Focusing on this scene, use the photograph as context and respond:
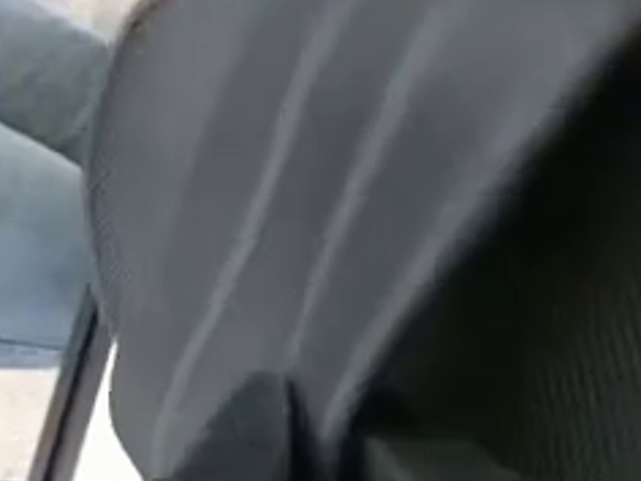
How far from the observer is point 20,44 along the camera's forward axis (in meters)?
0.68

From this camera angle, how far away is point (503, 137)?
0.11 metres

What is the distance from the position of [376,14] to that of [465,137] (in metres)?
0.03

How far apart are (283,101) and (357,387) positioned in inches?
2.17

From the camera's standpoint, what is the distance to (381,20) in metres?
0.13

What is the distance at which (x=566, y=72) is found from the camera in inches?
4.22

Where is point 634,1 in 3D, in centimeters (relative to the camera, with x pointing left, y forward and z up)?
(-3.8, 11.2, 2.9)

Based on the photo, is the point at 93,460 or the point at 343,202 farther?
the point at 93,460

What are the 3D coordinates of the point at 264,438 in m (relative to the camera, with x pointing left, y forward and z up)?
(0.005, 0.083, -0.019)

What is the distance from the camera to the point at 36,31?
69.6 centimetres

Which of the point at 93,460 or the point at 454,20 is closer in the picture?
the point at 454,20

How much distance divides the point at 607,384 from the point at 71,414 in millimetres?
154

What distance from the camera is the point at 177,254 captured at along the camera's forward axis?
15.0 cm

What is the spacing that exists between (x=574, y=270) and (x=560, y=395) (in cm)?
1.7

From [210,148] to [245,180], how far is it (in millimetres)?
14

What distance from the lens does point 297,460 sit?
0.10 metres

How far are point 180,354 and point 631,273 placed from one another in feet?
0.23

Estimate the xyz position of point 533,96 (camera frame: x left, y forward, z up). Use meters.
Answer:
(-0.025, 0.108, 0.017)

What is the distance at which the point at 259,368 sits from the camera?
4.91 inches

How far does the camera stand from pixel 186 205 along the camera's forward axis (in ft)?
0.49
